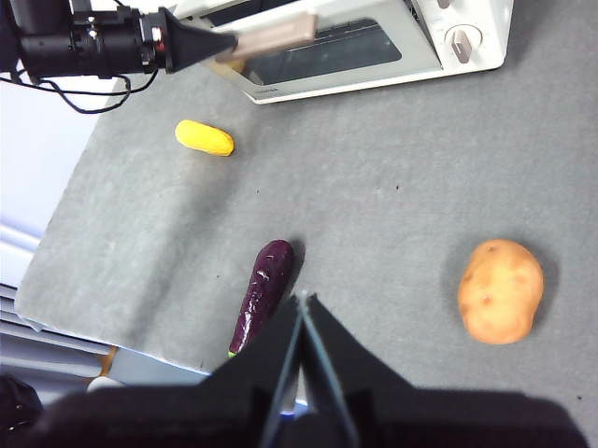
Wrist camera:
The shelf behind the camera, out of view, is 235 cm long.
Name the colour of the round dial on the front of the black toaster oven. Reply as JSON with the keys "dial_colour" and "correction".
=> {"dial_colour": "white", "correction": "The toaster oven is white, not black."}
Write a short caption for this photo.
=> Toy vegetables on a grey counter
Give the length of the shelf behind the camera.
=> 235 cm
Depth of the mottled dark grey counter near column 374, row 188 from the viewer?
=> 51.6 cm.
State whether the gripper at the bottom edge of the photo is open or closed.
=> Closed
